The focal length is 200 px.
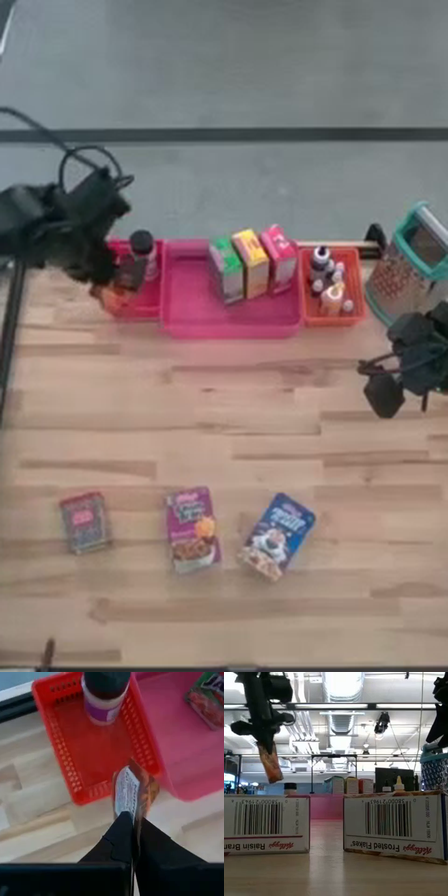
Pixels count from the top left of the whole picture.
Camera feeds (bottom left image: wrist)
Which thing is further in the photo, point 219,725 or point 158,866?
point 219,725

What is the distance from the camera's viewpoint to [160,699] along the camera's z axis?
29.8cm

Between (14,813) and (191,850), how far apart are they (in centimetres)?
26.7

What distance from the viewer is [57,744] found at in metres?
0.239

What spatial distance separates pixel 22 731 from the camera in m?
0.283

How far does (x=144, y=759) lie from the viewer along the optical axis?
0.269 metres

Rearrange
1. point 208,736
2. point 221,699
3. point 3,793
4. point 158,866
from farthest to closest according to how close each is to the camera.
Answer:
point 208,736
point 3,793
point 221,699
point 158,866

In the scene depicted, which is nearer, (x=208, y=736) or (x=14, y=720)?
(x=14, y=720)

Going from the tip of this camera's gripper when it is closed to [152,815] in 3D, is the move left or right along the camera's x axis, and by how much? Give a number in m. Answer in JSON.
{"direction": "right", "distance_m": 0.050}

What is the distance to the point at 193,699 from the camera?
281 mm

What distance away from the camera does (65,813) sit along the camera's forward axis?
0.288m

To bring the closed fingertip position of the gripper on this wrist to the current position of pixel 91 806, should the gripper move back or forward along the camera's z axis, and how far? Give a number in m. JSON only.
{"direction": "forward", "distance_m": 0.182}

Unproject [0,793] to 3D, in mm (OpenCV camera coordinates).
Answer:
(-156, 14, 280)

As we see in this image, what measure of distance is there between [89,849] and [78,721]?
18.4 centimetres

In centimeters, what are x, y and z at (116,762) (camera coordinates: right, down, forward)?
(0.7, -3.1, 29.1)

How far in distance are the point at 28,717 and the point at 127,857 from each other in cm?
27.9

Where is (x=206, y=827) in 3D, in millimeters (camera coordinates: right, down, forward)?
(144, 67, 306)

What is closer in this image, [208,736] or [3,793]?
[3,793]

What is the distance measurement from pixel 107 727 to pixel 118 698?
0.088 m

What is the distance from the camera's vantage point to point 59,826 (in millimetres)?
288

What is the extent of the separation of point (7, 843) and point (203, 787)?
292 millimetres

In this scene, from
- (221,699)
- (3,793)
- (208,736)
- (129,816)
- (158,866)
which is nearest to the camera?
(158,866)

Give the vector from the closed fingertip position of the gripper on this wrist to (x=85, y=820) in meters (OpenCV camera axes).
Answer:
(-0.049, 0.032, 0.181)

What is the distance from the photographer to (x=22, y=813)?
11.15 inches

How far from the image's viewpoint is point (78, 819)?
29.0 centimetres

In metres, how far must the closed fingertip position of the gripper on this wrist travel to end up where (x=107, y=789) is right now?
0.138

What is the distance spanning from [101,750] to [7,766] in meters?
0.133
